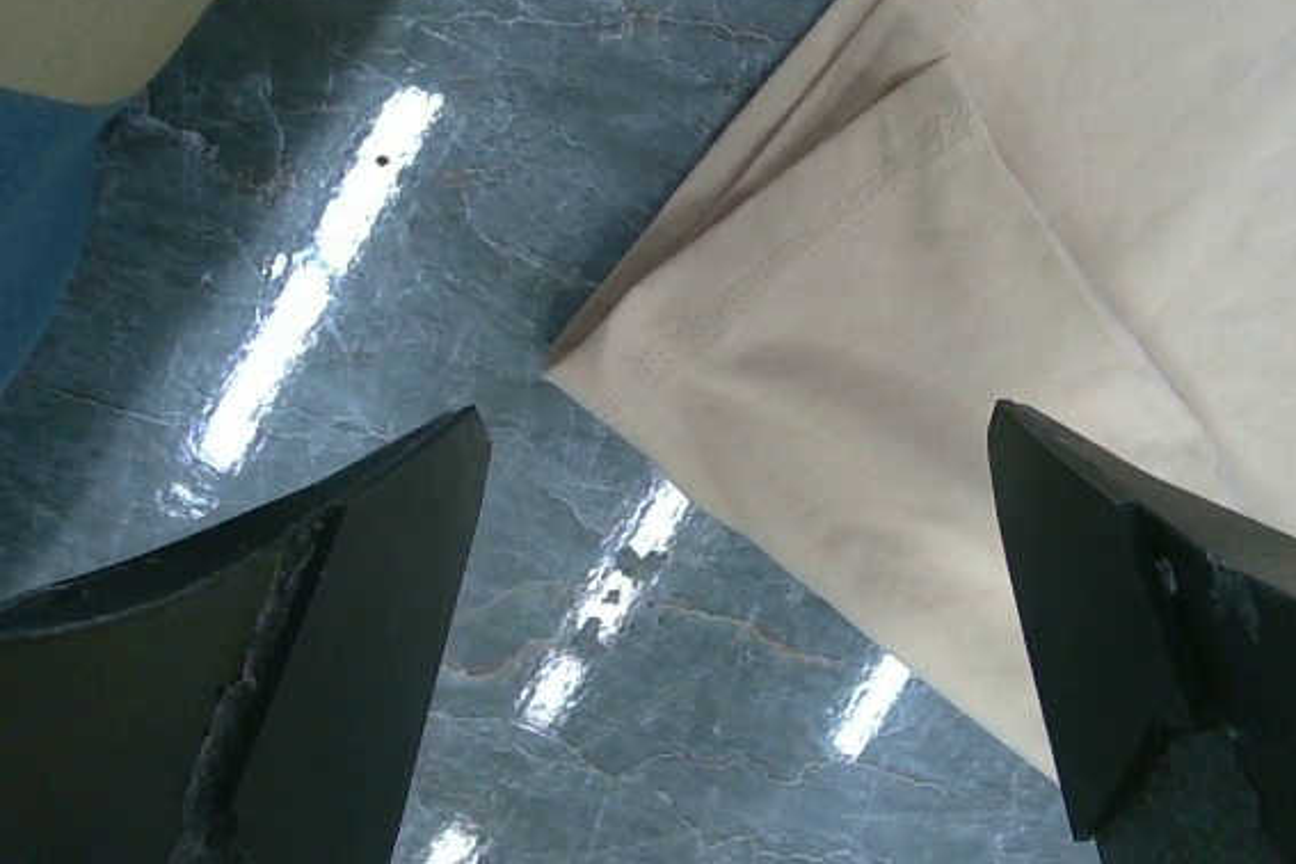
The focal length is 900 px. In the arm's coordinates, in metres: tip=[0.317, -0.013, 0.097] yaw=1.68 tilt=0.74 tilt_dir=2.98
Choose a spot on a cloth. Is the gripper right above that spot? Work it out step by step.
Cloth: pixel (1109, 161)
Going straight down, the gripper lands at: (667, 343)
Offset right in the image: about 0.127 m
Offset up in the image: about 0.043 m
Image right, in the arm's axes = (cos(yaw), sin(yaw)) = (cos(1.68), sin(1.68)) = (-0.109, 0.994)
Image up, in the arm's axes = (-sin(yaw), cos(yaw)) = (-0.994, -0.109)
Move = offset right * image right + offset up * image up = 0.127 * (-0.109, 0.994) + 0.043 * (-0.994, -0.109) = (-0.057, 0.122) m
Goal = tip + move = (0.317, -0.013) + (-0.057, 0.122) = (0.260, 0.109) m
Distance to move = sqrt((-0.057)^2 + 0.122^2) = 0.135 m
Lined up (within 0.02 m)? 0.135 >= 0.02, so no
